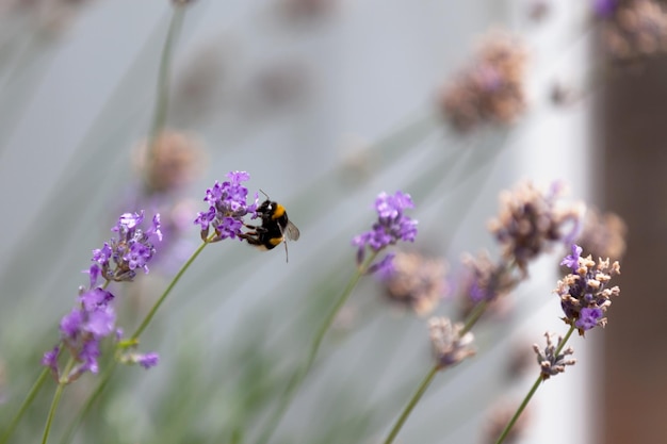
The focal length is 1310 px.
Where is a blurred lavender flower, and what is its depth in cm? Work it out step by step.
Position in the image: (488, 85)
Edges: (456, 128), (520, 42)
Apparent size = sqrt((520 - 456)^2 + (128 - 42)^2) = 107 px
True size ≈ 3.1 cm
Distance = focal length * true size / apparent size = 1310 * 3.1 / 107 = 38.0 cm
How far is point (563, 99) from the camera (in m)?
0.397
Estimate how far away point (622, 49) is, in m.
0.362
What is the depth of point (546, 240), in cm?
25.5
